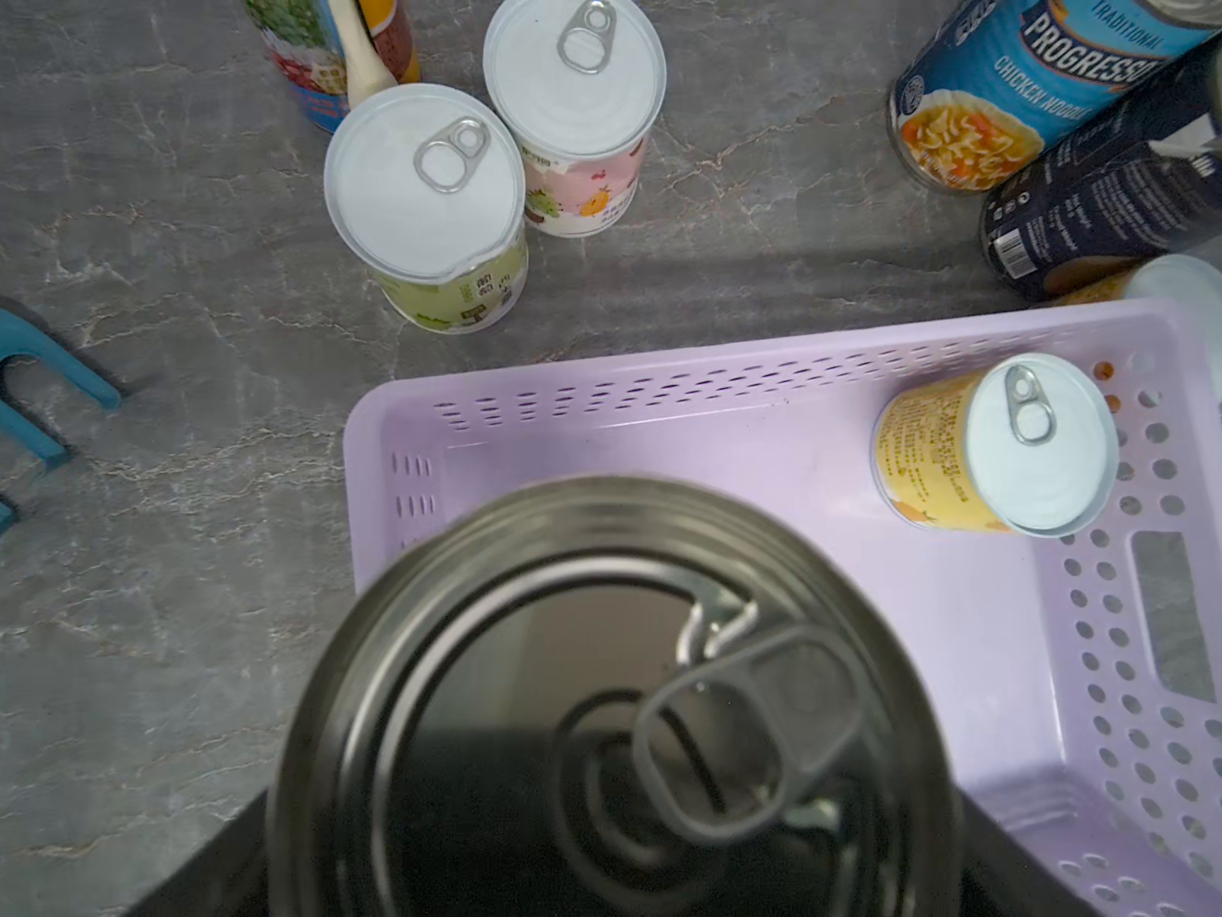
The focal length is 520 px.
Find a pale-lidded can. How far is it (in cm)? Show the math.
Position in the image: (573, 55)
Edge pixels: (504, 118), (655, 118)
Apparent span = 655 - 504 = 151 px
True span ≈ 6.2 cm
Distance from the camera = focal length × true span / apparent span = 520 × 6.2 / 151 = 21.4 cm
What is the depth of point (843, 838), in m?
0.062
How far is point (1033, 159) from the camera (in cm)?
26.7
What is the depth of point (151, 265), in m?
0.240
